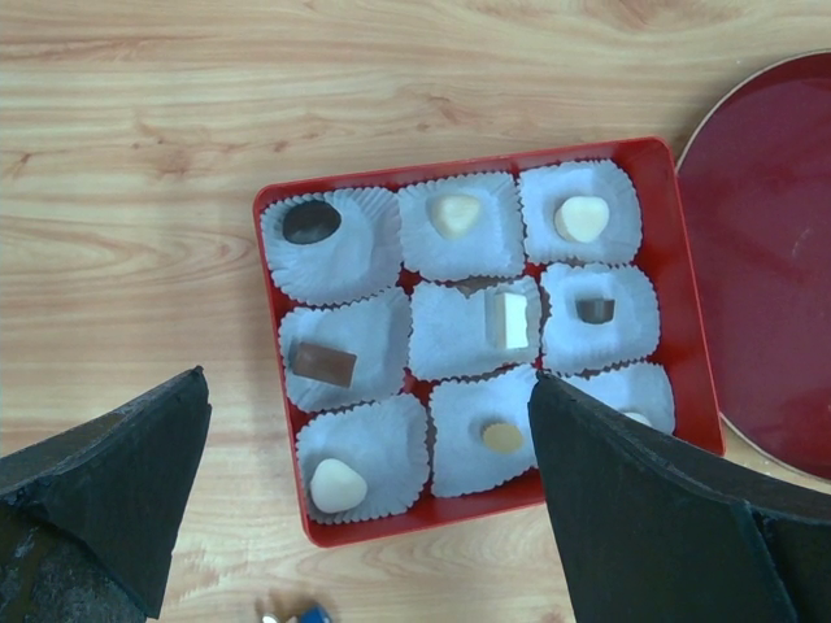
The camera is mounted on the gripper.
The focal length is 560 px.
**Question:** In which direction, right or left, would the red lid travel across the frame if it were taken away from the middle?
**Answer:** right

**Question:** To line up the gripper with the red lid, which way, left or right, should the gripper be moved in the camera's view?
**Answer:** right

